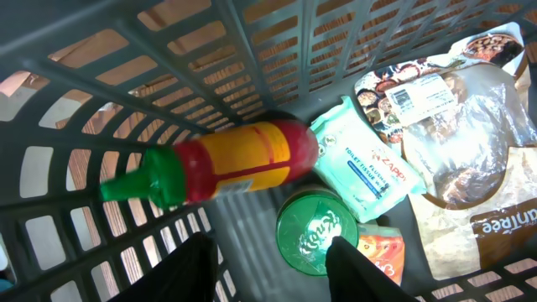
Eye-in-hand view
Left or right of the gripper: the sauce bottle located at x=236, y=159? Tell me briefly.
Left, I think.
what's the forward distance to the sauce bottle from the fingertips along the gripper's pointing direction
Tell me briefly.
Around 9.7 centimetres to go.
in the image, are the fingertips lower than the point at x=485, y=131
Yes.
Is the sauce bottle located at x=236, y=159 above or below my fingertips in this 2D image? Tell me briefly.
In the 2D image, the sauce bottle located at x=236, y=159 is above the fingertips.
